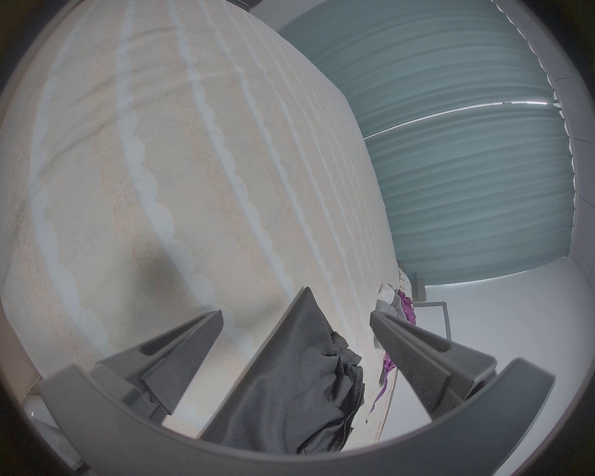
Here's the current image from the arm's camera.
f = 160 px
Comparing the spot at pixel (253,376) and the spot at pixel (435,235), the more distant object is the spot at pixel (435,235).
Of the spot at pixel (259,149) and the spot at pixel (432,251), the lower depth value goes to the spot at pixel (259,149).
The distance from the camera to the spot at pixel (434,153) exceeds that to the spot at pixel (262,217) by 83.2 centimetres.
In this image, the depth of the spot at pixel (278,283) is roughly 16.7 centimetres.
